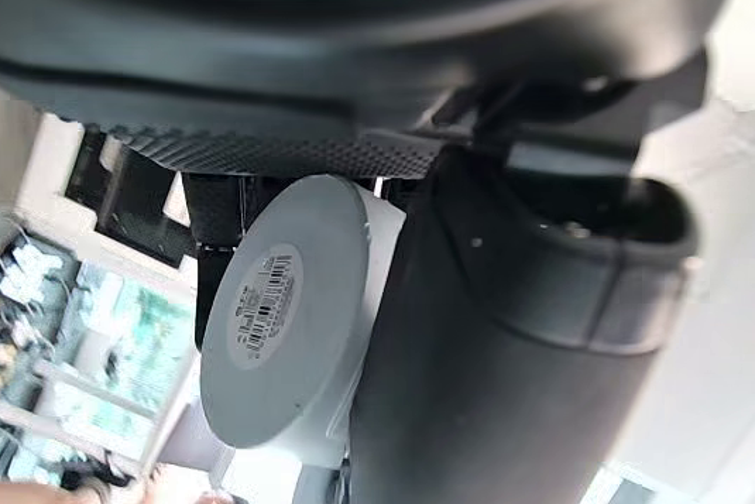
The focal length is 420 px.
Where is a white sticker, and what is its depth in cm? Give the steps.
Location: (267, 298)
Edges: (238, 366), (291, 246)
Size in the image = √((291 − 238)² + (366 − 246)²) = 131 px
Actual size ≈ 3.0 cm
Distance = focal length × actual size ÷ size in the image = 420 × 3.0 ÷ 131 = 9.6 cm
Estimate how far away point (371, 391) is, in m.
0.07
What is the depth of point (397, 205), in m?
0.12
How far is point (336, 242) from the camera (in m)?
0.08
